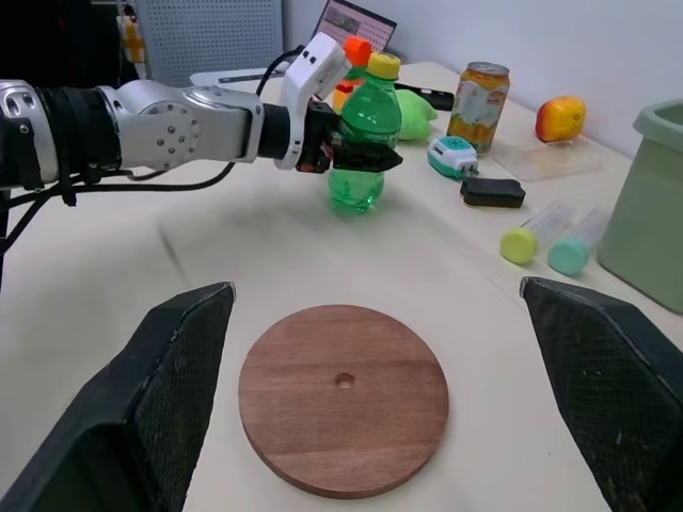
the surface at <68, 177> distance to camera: 11.6 in
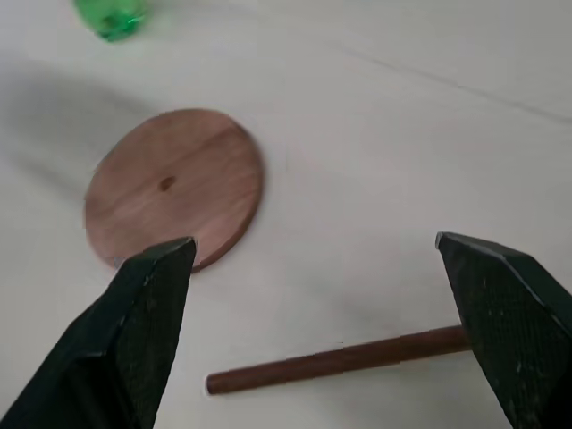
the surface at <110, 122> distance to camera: 12.5 in
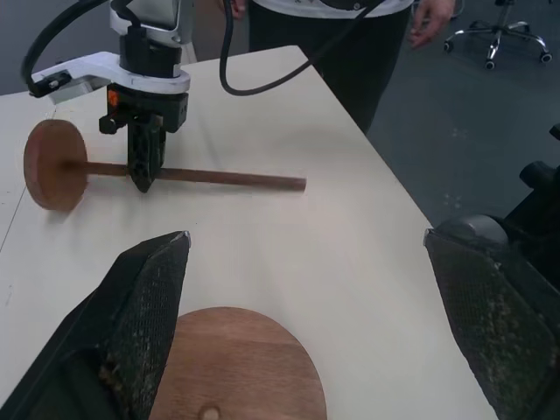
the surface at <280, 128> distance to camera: 16.2 in
